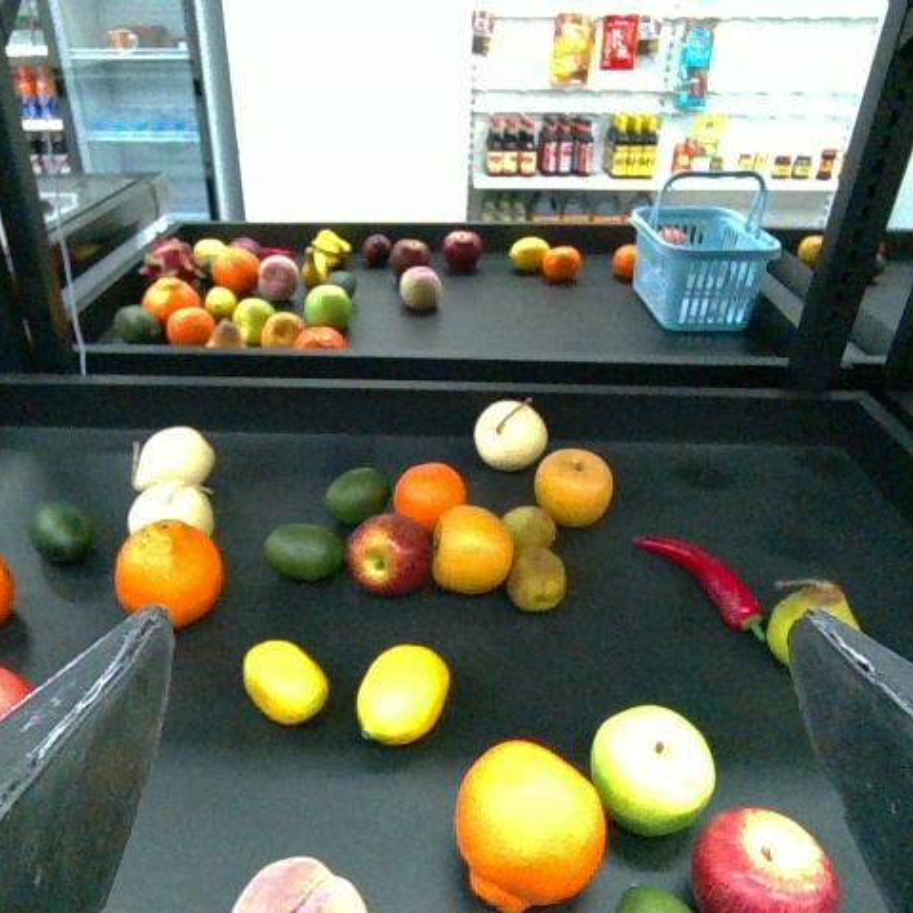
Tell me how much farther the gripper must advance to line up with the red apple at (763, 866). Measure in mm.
~189 mm
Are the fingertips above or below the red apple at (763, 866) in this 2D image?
above
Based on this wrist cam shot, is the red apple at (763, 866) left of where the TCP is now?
no
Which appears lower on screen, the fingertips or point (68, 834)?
point (68, 834)
